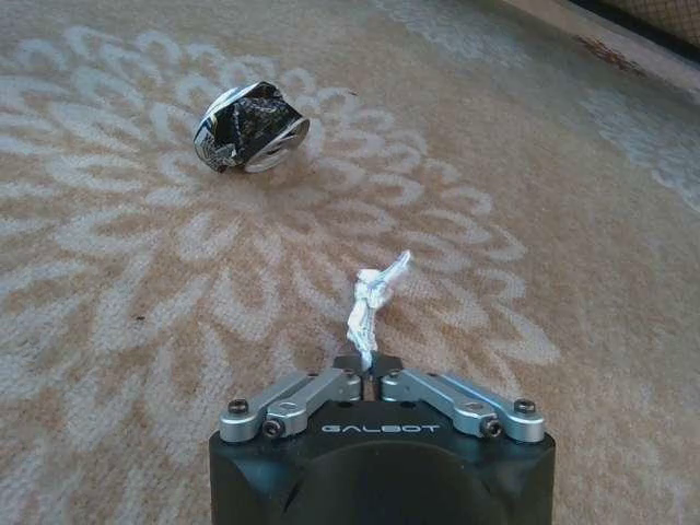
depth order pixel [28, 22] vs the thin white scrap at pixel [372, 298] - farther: pixel [28, 22]
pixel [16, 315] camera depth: 7.4 inches
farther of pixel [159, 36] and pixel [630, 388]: pixel [159, 36]
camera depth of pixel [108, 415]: 6.8 inches
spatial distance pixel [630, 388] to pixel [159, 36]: 18.8 inches
